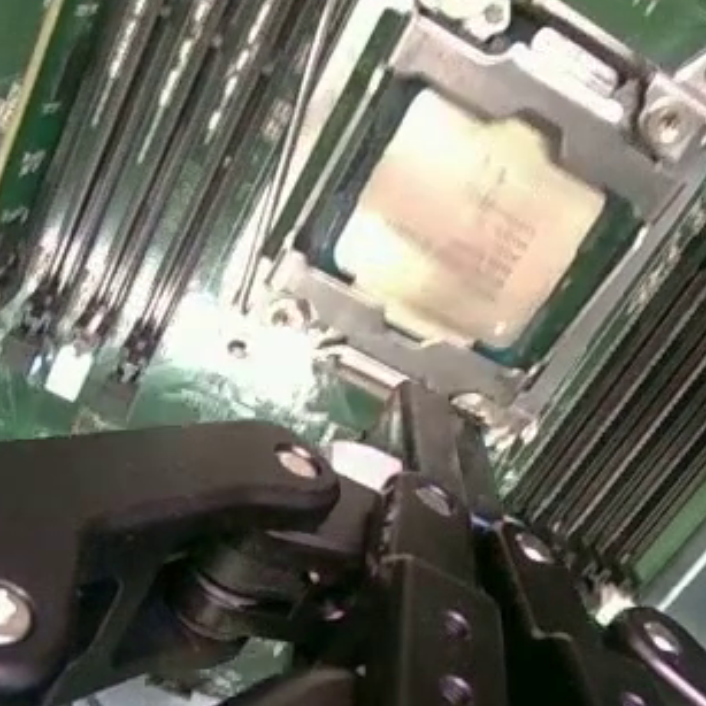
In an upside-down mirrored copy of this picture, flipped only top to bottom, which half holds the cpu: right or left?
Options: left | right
right
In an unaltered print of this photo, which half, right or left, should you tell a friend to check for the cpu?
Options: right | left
right
